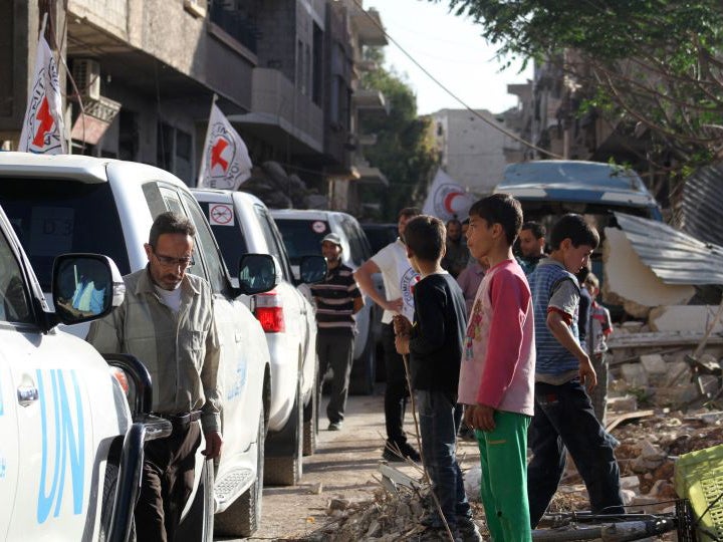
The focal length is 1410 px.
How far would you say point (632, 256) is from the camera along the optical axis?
63.0ft

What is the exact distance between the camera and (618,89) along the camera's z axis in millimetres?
19438

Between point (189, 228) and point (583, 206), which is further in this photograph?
point (583, 206)

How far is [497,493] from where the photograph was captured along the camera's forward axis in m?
5.61

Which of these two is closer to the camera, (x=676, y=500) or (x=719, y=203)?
(x=676, y=500)

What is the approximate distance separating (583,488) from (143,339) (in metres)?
4.23

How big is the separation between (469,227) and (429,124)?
69055 mm

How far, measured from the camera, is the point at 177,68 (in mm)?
21406

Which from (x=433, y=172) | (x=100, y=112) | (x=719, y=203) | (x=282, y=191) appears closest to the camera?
(x=100, y=112)

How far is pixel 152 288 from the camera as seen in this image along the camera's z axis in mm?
5348

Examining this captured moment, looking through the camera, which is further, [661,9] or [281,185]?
[281,185]

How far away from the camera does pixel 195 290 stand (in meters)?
5.49

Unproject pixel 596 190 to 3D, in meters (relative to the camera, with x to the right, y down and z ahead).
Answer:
(3.51, -1.21, 21.00)

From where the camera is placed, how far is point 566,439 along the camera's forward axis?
6.79 meters

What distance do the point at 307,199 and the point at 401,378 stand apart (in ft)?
83.8

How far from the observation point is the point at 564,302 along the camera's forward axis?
6859mm

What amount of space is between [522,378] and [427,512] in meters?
1.41

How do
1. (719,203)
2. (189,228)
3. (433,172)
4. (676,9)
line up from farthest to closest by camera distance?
(433,172)
(719,203)
(676,9)
(189,228)

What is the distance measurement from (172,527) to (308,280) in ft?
19.0

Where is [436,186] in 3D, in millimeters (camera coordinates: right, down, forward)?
(1255, -1423, 23625)

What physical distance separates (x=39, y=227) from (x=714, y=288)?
48.2ft

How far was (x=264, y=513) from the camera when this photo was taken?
8664 millimetres

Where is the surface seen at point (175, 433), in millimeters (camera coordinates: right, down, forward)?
(-708, 617, 5355)
